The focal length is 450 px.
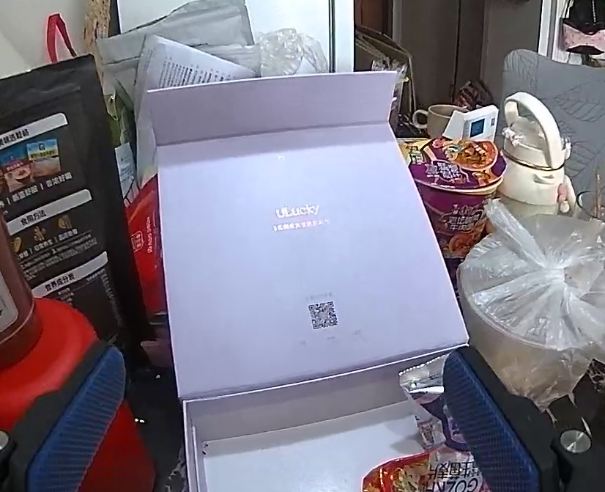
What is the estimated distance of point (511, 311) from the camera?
1.031ft

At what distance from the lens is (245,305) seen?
0.325 meters

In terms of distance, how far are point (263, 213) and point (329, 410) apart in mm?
165

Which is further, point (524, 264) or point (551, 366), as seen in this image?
point (524, 264)

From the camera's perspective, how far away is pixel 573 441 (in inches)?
2.77

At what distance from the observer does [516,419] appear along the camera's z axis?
8.1 cm

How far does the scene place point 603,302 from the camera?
1.019ft

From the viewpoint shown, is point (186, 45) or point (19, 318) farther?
point (186, 45)

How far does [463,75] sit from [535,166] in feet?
8.899

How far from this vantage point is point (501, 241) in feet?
1.215

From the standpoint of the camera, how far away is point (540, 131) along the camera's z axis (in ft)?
1.472

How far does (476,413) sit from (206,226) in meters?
0.287

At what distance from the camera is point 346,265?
0.349 meters

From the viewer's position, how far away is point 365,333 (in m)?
0.325

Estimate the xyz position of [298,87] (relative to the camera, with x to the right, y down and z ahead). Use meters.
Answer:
(-0.003, -0.138, 0.376)

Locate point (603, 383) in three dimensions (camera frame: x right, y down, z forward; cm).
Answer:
(29.0, 13.5, 34.9)

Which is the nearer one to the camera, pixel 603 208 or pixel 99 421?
pixel 99 421

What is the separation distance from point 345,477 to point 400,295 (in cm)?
14.5

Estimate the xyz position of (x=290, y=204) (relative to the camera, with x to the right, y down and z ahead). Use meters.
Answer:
(-0.010, -0.034, 0.368)

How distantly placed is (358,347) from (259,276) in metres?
0.091

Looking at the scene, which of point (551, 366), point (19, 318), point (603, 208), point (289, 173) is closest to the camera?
point (19, 318)

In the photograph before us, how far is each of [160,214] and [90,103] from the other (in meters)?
0.114

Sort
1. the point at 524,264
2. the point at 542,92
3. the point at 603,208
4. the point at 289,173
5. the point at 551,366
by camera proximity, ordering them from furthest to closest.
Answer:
1. the point at 542,92
2. the point at 603,208
3. the point at 289,173
4. the point at 524,264
5. the point at 551,366
